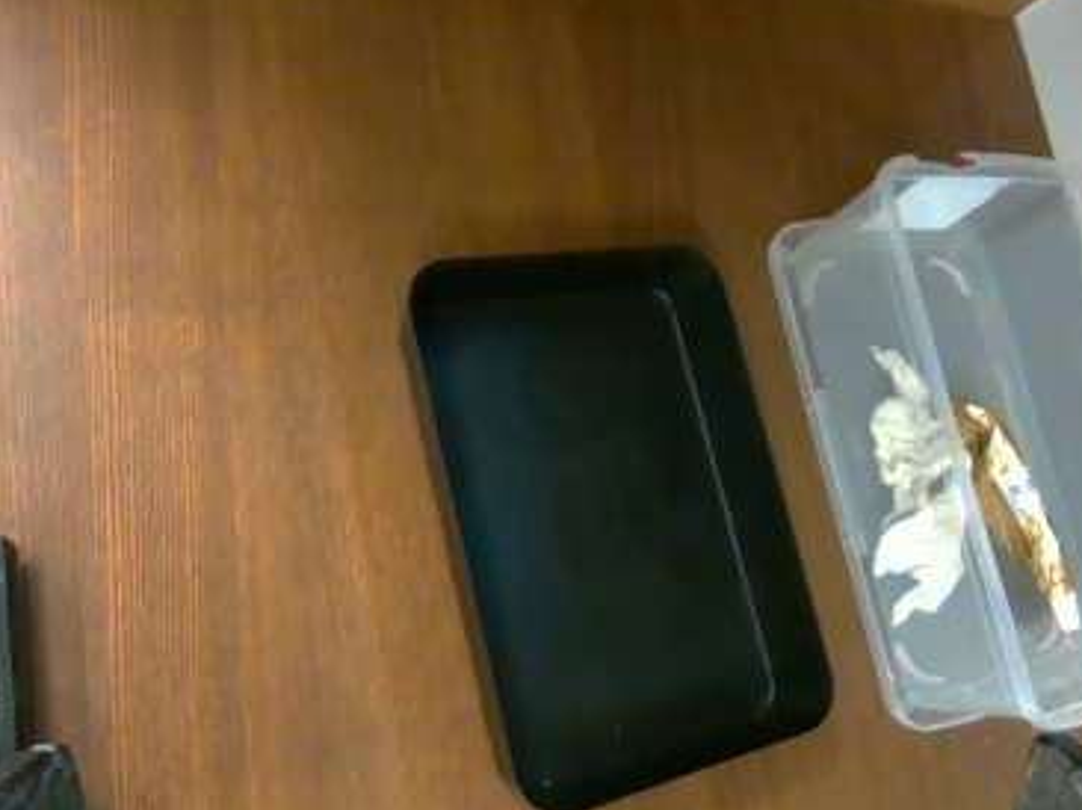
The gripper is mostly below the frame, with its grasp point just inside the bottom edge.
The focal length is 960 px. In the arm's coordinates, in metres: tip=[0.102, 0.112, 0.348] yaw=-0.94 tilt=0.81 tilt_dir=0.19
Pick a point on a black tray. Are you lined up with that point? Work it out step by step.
Black tray: at (654, 660)
Spot straight below the gripper: (219, 721)
Offset right in the picture: about 0.215 m
Offset up in the picture: about 0.032 m
Picture right, in the arm's axes = (cos(yaw), sin(yaw)) = (cos(-0.94), sin(-0.94)) = (0.590, -0.808)
Picture up, in the arm's axes = (-sin(yaw), cos(yaw)) = (0.808, 0.590)
Move = offset right * picture right + offset up * picture up = 0.215 * (0.590, -0.808) + 0.032 * (0.808, 0.590) = (0.153, -0.155) m
Target = tip + move = (0.102, 0.112) + (0.153, -0.155) = (0.255, -0.043) m
Length of the move = sqrt(0.153^2 + (-0.155)^2) = 0.218 m
Lined up (within 0.02 m)? 0.218 >= 0.02, so no
